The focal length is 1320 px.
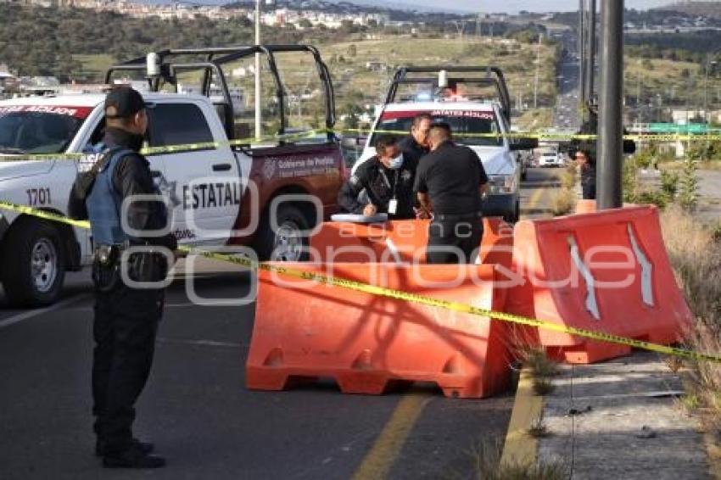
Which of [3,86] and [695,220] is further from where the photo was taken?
[3,86]

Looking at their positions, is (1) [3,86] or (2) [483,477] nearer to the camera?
(2) [483,477]

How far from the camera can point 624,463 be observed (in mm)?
6383

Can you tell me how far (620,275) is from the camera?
973cm

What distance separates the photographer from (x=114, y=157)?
22.7 ft

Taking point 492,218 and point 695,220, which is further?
point 695,220

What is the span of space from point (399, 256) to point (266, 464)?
5.32 m

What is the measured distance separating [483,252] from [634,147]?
6775mm

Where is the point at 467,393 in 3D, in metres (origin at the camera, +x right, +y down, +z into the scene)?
(0.69, 0.98, 8.42)

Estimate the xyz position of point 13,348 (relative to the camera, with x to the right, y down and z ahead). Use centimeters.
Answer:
(-272, 85, 1031)

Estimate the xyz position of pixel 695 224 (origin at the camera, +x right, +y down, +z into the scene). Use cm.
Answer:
(418, -20, 1641)

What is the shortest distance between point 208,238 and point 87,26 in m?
36.2

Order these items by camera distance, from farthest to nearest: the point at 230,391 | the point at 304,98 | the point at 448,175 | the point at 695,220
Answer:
the point at 304,98
the point at 695,220
the point at 448,175
the point at 230,391

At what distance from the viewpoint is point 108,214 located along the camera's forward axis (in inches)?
274

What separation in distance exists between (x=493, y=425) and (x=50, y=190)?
580 cm

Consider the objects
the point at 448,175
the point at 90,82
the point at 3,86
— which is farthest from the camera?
the point at 90,82

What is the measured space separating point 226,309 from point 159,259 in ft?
18.3

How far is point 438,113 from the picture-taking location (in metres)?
18.6

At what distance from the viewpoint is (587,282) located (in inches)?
370

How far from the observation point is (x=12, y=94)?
61.5 feet

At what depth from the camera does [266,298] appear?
9055 millimetres

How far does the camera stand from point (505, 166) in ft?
57.3

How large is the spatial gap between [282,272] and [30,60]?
3168 centimetres
